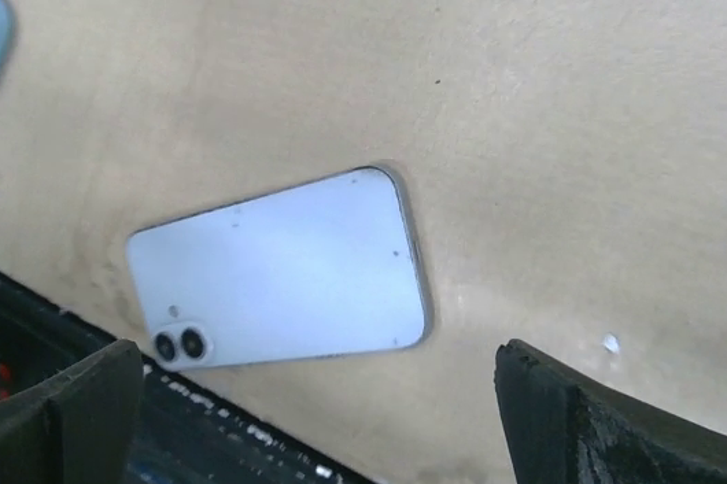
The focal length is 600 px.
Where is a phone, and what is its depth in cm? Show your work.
Location: (279, 279)
Opposite edges: (258, 197), (297, 359)
Apparent span = √((297 − 258)² + (359 − 197)²) = 167 px
True span ≈ 7.0 cm
Distance from the camera = focal length × true span / apparent span = 600 × 7.0 / 167 = 25.1 cm
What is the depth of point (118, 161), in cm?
28.8
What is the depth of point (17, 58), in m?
0.31
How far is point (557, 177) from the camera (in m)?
0.19
